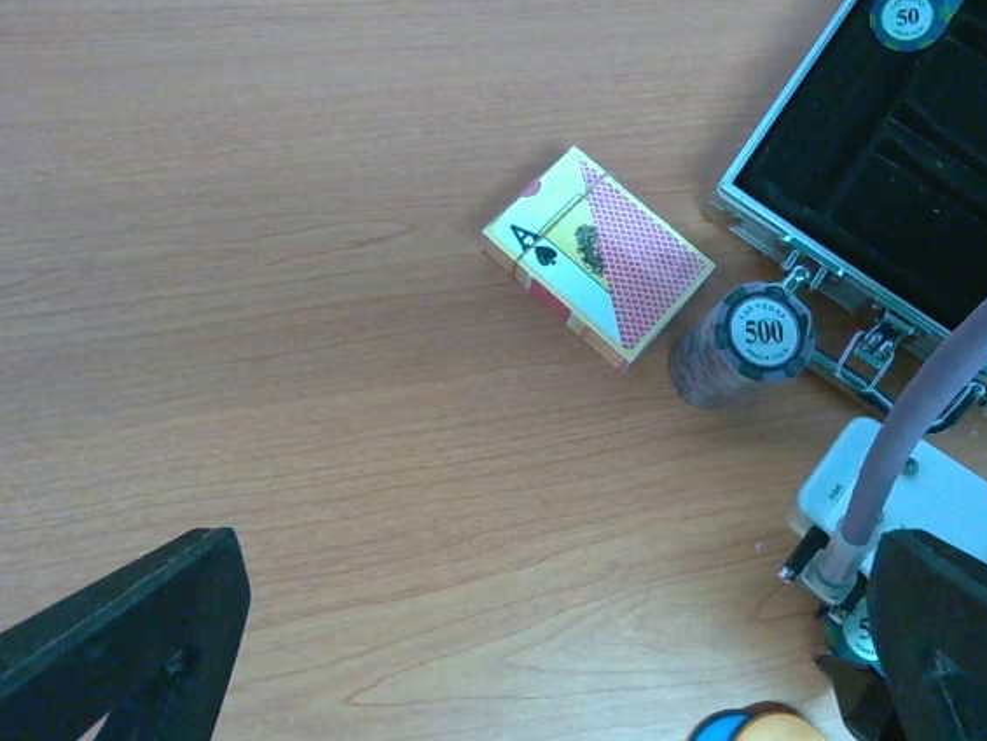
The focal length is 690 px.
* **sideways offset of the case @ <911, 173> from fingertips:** Right: 18.5 cm
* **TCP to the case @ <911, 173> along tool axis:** 28.5 cm
